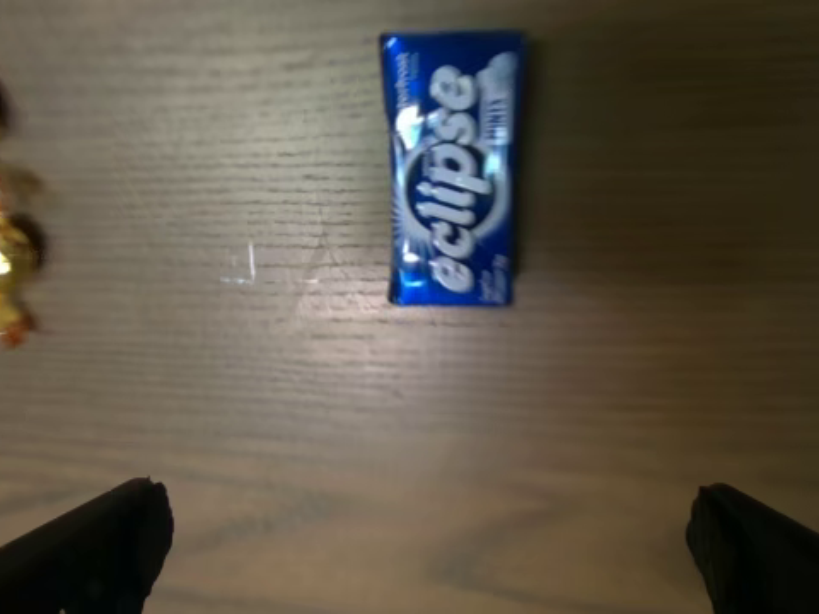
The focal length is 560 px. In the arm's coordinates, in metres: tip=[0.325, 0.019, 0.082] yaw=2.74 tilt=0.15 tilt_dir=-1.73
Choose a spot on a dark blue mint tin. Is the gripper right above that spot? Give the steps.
Dark blue mint tin: pixel (451, 70)
Where the gripper would land: (451, 305)
Offset right in the image: about -0.002 m
Offset up in the image: about 0.072 m
Image right, in the arm's axes = (cos(yaw), sin(yaw)) = (cos(2.74), sin(2.74)) = (-0.920, 0.391)
Image up, in the arm's axes = (-sin(yaw), cos(yaw)) = (-0.391, -0.920)
Move = offset right * image right + offset up * image up = -0.002 * (-0.920, 0.391) + 0.072 * (-0.391, -0.920) = (-0.026, -0.067) m
Target = tip + move = (0.325, 0.019) + (-0.026, -0.067) = (0.299, -0.048) m
Distance to move = sqrt((-0.026)^2 + (-0.067)^2) = 0.072 m
Lined up (within 0.02 m)? 0.072 >= 0.02, so no
